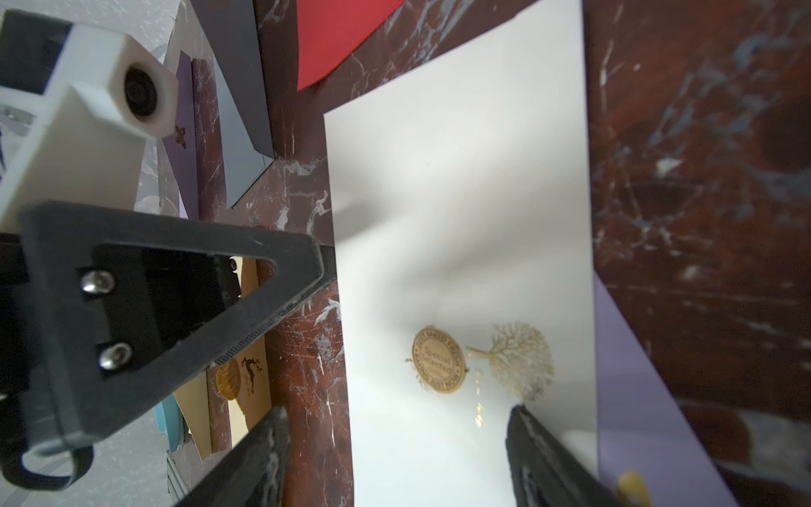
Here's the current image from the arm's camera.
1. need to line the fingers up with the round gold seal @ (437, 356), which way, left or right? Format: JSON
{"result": "right"}
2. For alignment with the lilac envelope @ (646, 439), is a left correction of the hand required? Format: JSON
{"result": false}
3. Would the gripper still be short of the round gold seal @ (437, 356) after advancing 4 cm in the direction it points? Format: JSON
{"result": false}
